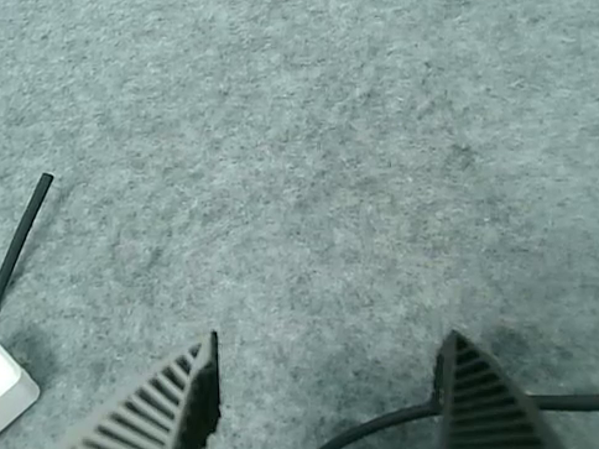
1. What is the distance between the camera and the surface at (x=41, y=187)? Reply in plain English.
Depth: 9.4 in.
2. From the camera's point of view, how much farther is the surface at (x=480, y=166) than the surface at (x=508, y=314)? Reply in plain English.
The surface at (x=480, y=166) is farther by 1.4 in.
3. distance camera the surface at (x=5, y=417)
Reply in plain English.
7.3 in, roughly.
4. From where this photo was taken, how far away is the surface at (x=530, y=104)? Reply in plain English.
I'd say 9.1 in.
